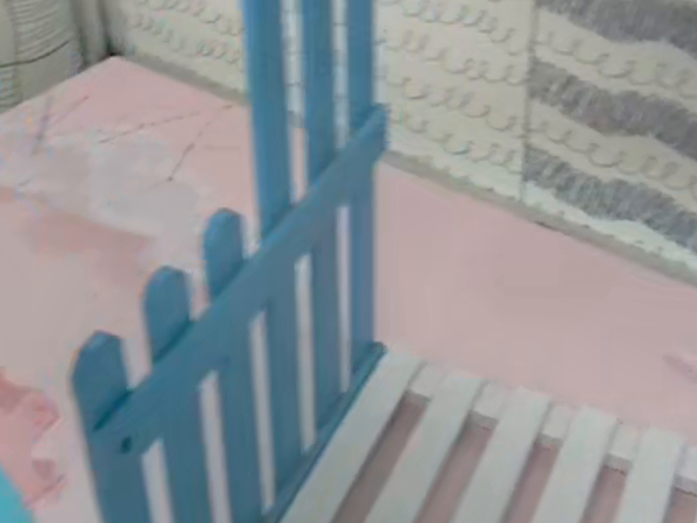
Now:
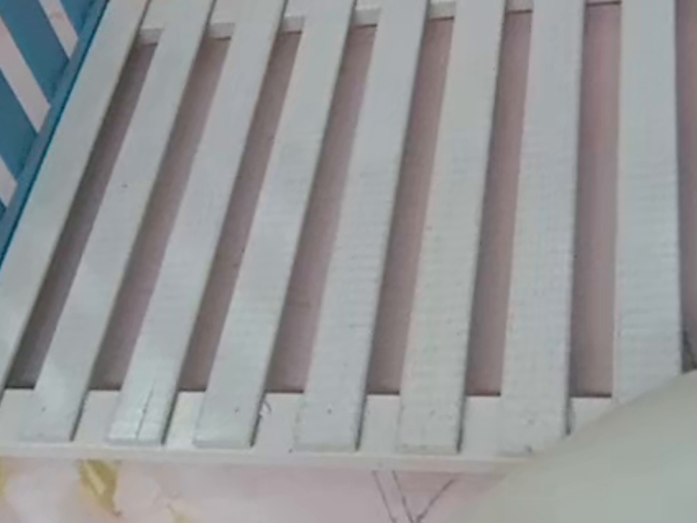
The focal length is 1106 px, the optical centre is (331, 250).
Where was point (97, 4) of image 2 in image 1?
[374, 353]
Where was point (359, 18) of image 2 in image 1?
[611, 462]
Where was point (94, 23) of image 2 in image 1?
[368, 370]
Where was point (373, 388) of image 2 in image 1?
out of view
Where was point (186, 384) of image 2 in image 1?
out of view
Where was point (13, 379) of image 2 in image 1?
out of view
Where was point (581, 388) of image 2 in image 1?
out of view
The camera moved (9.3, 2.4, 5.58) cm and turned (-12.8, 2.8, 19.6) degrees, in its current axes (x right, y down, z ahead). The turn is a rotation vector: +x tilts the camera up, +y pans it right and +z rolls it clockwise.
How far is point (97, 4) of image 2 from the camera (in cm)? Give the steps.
Match in image 1: (374, 353)
Lens distortion: small, but non-square pixels can throw off triangulation
Estimated depth ≈ 49.0 cm
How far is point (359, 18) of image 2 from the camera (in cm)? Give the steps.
Match in image 1: (611, 462)
Lens distortion: small, but non-square pixels can throw off triangulation
Estimated depth ≈ 45.0 cm
